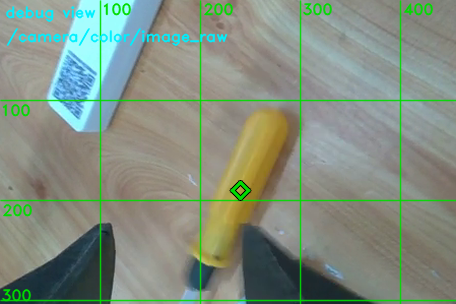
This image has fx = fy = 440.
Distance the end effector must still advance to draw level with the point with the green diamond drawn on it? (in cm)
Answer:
3.6 cm
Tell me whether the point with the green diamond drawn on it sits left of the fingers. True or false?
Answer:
False
